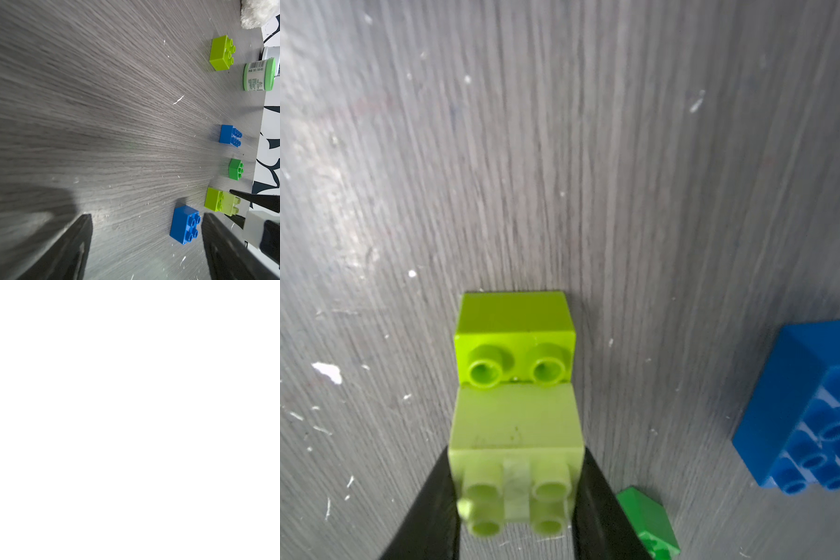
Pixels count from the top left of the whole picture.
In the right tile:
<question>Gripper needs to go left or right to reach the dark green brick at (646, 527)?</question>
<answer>Right.</answer>
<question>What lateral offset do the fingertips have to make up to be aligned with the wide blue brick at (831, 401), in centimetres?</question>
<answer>Right 9.7 centimetres.</answer>
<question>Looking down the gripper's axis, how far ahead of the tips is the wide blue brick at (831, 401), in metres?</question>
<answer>About 0.012 metres.</answer>
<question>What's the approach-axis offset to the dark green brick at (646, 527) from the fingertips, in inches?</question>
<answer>About 0.7 inches.</answer>
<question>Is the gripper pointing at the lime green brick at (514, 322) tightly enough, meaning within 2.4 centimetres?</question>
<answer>No.</answer>
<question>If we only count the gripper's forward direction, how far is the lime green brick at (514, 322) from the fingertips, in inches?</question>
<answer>About 0.3 inches.</answer>
